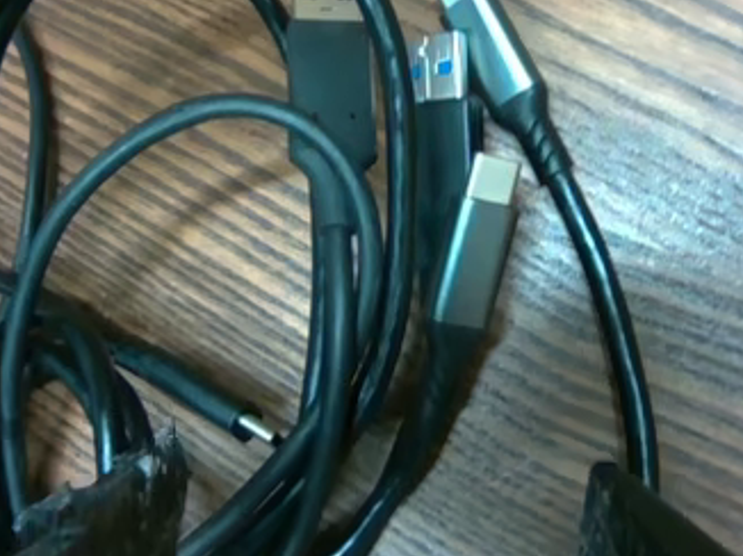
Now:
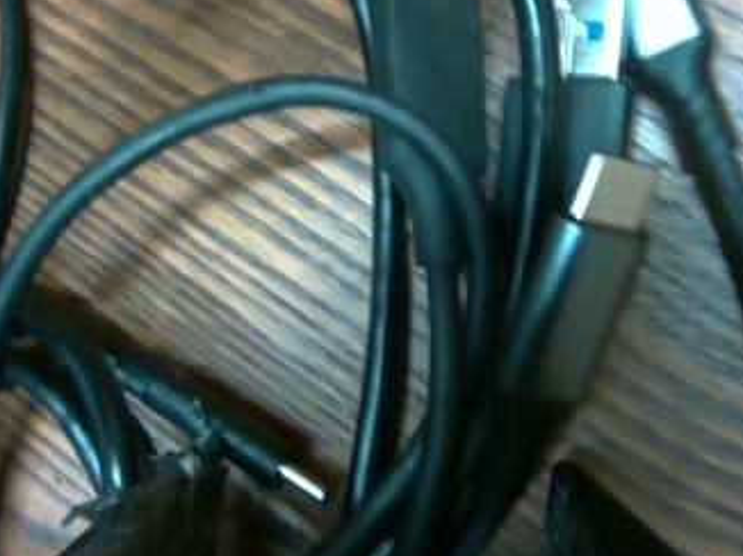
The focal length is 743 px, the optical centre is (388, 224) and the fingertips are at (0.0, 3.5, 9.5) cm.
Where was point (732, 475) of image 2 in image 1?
[585, 410]
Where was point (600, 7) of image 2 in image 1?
[448, 51]
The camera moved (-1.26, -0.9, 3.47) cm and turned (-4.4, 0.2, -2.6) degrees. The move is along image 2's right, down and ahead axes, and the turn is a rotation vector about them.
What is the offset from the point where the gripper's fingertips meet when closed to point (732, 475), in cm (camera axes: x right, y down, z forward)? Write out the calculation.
Same point in image 1: (585, 410)
Lens distortion: small
With the camera's turn undone = (585, 410) rotated by (4.4, -0.2, 2.6) degrees = (572, 359)
Parallax in x = 572 − 732 = -160 px
Pixels from centre = 572 − 388 = 184 px
Depth = (focal length × move right − pixels from centre × move ahead) / parallax = (743 × (-1.26) − 184 × 3.47) / (-160) = (-936.18 − 638.48) / (-160) = -1574.66 / (-160) = 9.8 cm
Right of the camera = (x − centre x) × depth / focal length = (732 − 388) × 9.8 / 743 = 4.5 cm
Down from the camera = (y − centre y) × depth / focal length = (475 − 224) × 9.8 / 743 = 3.3 cm
Offset = (right, down, depth) − fingertips = (4.5, 3.3, 9.8) − (0.0, 3.5, 9.5) = (4.5, -0.2, 0.3) cm
Would closing now pinch that exact spot? maybe
